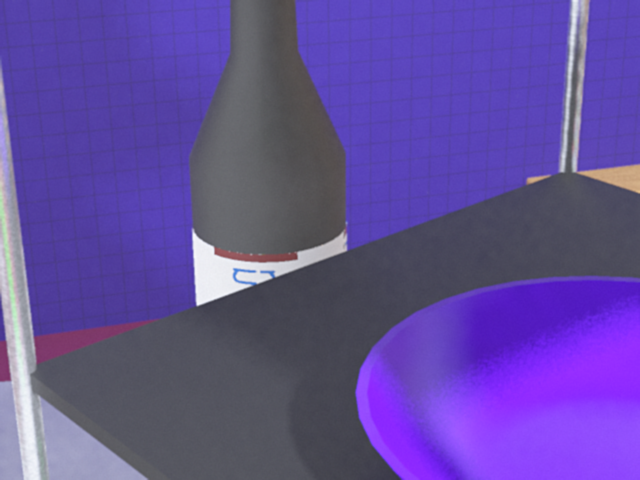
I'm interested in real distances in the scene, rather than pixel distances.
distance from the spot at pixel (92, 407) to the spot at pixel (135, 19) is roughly 2.34m
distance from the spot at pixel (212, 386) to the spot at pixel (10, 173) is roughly 0.09m
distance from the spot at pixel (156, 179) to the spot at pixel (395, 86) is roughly 0.59m
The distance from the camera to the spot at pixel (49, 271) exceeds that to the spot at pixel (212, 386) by 2.41m.
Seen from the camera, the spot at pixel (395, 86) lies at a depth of 2.89m.
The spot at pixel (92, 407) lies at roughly 0.40m from the camera.
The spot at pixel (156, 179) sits 2.81m from the camera.
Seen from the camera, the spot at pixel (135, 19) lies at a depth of 2.66m.
